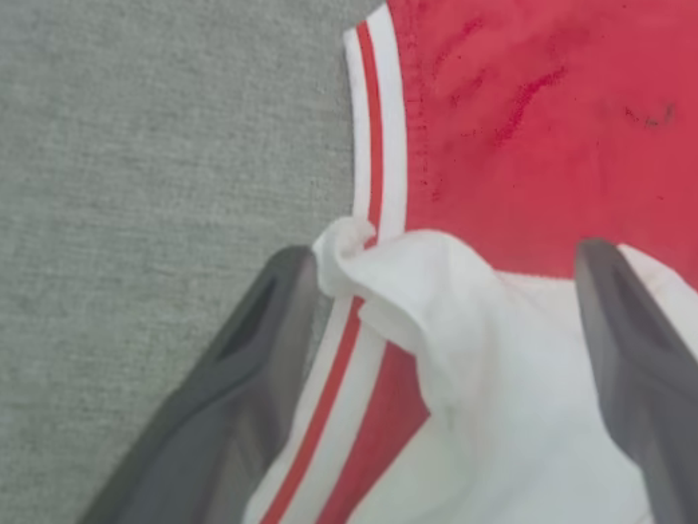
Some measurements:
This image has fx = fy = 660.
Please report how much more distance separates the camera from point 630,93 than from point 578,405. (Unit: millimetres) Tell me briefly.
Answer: The gap is 60 millimetres.
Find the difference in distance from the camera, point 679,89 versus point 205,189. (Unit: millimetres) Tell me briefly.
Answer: About 28 millimetres.
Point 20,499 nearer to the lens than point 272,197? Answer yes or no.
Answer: yes
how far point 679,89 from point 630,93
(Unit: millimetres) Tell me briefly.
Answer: ~22 millimetres
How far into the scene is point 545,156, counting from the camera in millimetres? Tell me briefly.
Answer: Point 545,156 sits about 191 millimetres away.
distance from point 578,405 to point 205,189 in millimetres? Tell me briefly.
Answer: Roughly 109 millimetres in a straight line.
